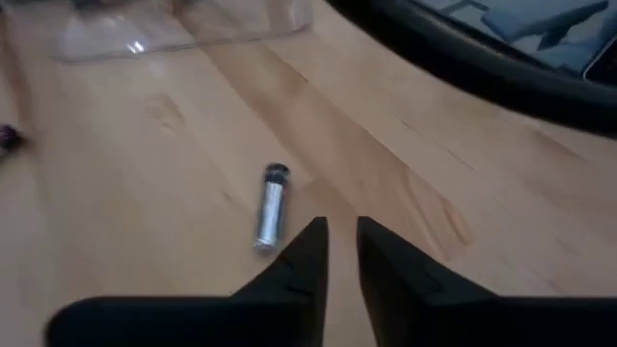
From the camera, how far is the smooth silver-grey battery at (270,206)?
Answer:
161 millimeters.
